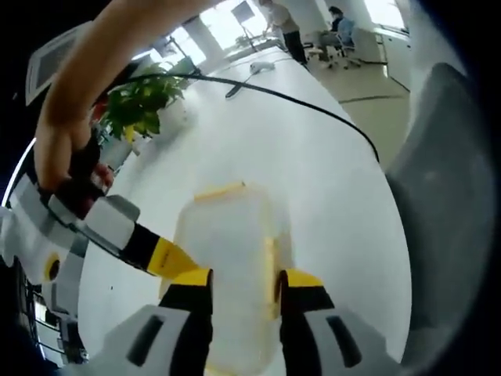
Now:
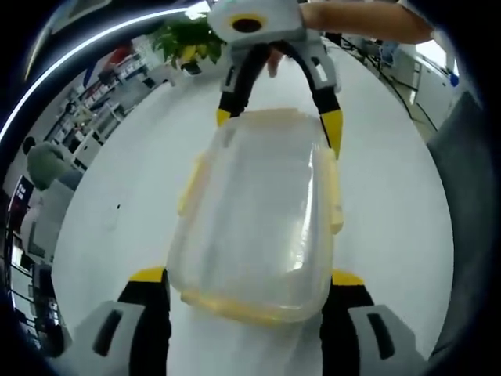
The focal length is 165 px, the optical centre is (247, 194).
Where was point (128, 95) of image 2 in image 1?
[114, 152]
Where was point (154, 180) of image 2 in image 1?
[128, 271]
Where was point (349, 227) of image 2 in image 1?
[238, 327]
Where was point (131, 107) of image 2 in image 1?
[119, 166]
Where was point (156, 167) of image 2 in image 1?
hidden
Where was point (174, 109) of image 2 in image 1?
[136, 191]
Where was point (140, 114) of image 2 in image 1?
[118, 190]
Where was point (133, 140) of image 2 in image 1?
hidden
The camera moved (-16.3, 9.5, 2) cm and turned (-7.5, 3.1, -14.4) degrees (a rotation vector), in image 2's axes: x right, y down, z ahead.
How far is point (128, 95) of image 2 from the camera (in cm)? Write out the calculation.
Same point in image 1: (114, 152)
Lens distortion: too large to triangulate
Estimated depth ~ 160.2 cm
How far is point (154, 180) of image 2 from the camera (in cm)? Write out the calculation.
Same point in image 1: (128, 271)
Lens distortion: too large to triangulate
Estimated depth ~ 26.9 cm
